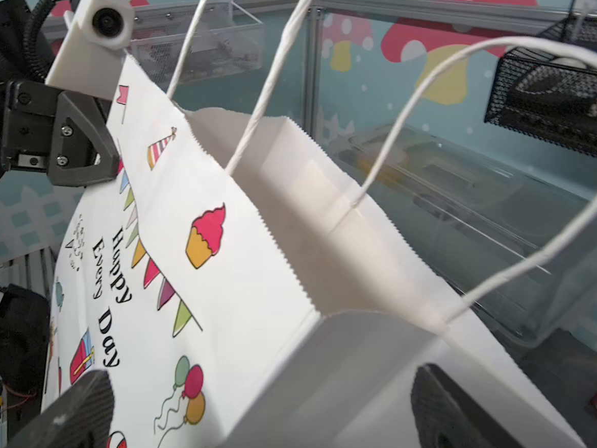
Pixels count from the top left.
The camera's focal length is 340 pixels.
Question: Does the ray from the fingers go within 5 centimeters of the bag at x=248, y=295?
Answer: yes

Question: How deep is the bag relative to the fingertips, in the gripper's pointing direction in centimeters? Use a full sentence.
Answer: Moving straight along its axis, the tool tip reaches the level of the bag after 1.7 centimeters.

